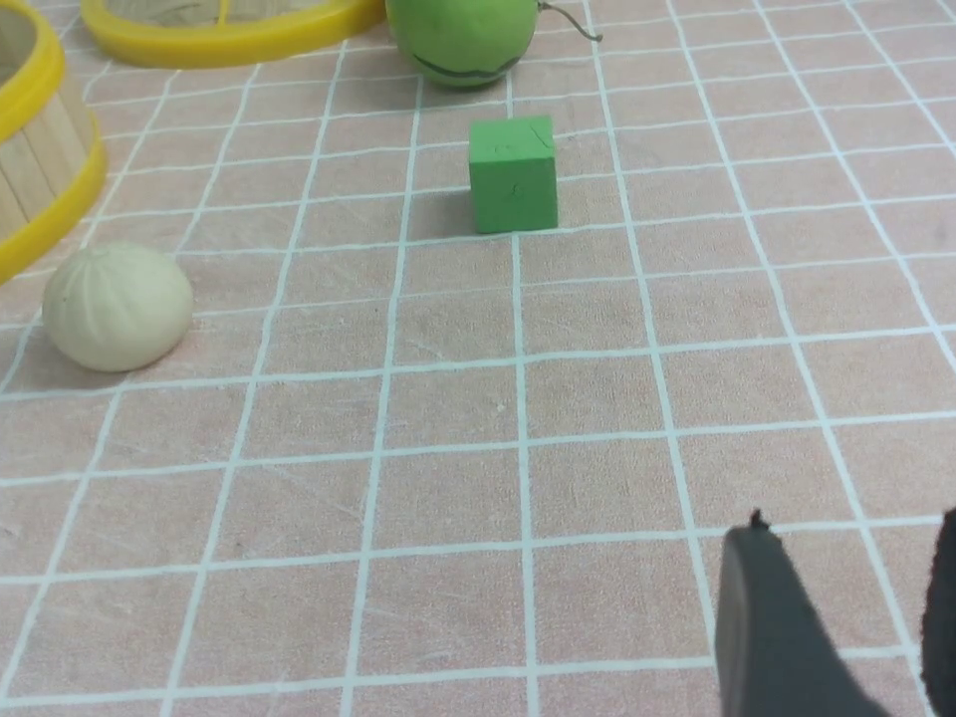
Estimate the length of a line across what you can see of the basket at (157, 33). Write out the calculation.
Physical span ~ 16.1 cm
Opposite edges: (92, 34), (358, 34)
Span in the image = 358 - 92 = 266 px
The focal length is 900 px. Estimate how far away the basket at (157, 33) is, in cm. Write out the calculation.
Depth = focal length * physical span / span in the image = 900 * 16.1 / 266 = 54.5 cm
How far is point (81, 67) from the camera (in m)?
0.544
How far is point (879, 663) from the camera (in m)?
0.231
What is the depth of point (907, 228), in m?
0.357
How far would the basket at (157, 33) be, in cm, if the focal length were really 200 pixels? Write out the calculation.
Depth = focal length * physical span / span in the image = 200 * 16.1 / 266 = 12.1 cm
